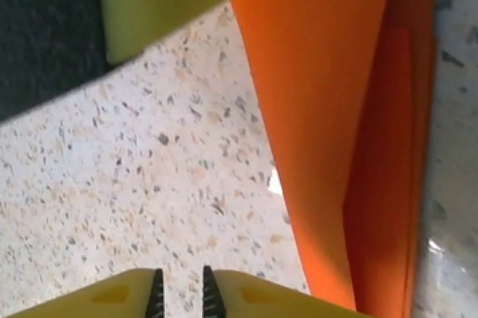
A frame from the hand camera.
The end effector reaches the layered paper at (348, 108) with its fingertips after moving 3cm right, 2cm up and 2cm forward.
